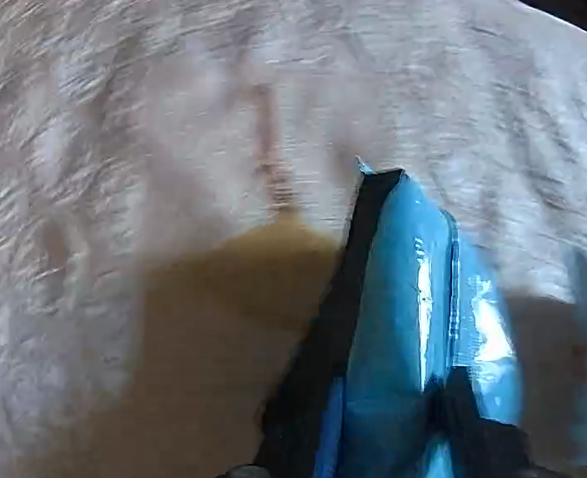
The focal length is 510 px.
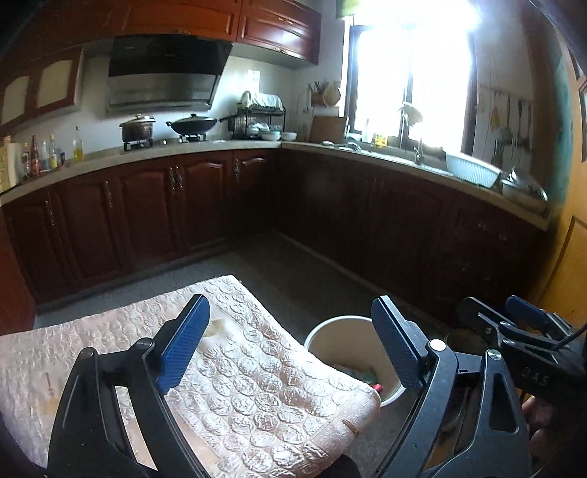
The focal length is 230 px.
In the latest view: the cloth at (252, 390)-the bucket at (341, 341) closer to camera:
The cloth.
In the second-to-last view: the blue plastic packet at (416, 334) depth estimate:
112 mm.
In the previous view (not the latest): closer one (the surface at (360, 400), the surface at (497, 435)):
The surface at (497, 435).
